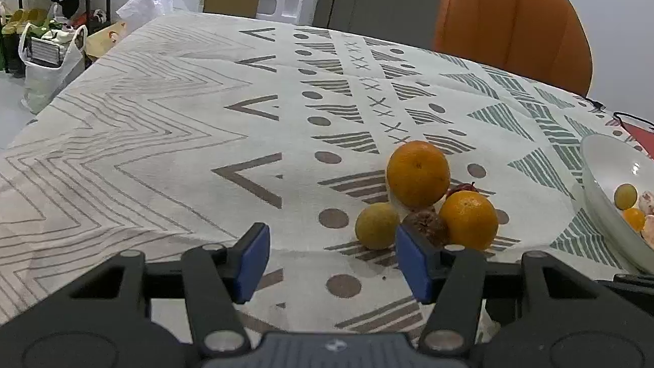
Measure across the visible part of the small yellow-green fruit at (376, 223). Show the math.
True span ~ 2.7 cm
Endpoints: (370, 249), (382, 202)
Span in pixels = sqrt((382 - 370)**2 + (249 - 202)**2) = 49 px
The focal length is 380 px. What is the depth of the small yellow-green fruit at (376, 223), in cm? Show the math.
Distance = focal length * true span / span in pixels = 380 * 2.7 / 49 = 20.9 cm
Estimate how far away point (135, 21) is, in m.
1.358
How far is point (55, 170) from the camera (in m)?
0.190
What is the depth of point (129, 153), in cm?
21.9
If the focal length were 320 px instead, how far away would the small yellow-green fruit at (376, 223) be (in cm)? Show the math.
Distance = focal length * true span / span in pixels = 320 * 2.7 / 49 = 17.6 cm
